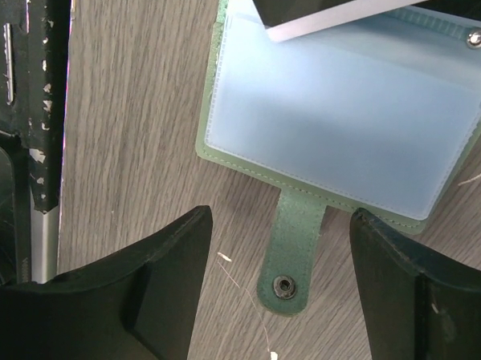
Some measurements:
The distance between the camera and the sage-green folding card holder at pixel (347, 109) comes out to 121 mm.
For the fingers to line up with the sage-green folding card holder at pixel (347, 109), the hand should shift 25 mm right.
